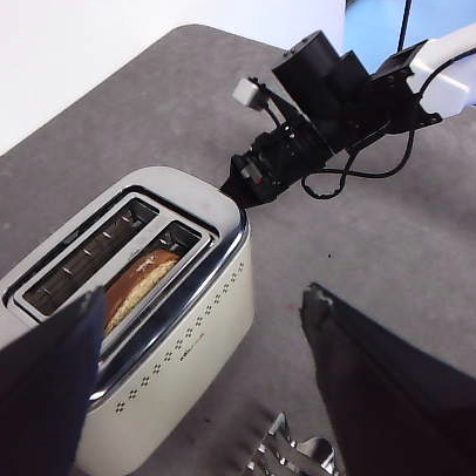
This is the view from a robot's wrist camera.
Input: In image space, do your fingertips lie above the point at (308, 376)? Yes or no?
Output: Yes.
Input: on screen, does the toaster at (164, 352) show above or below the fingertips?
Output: The toaster at (164, 352) appears below the fingertips in the photo.
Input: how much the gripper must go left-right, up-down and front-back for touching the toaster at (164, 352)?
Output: 3.3 centimetres left, 19.8 centimetres down and 24.4 centimetres forward in the hand's frame.
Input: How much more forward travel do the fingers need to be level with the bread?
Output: 28.3 centimetres from the fingertips.
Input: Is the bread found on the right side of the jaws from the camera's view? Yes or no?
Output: no
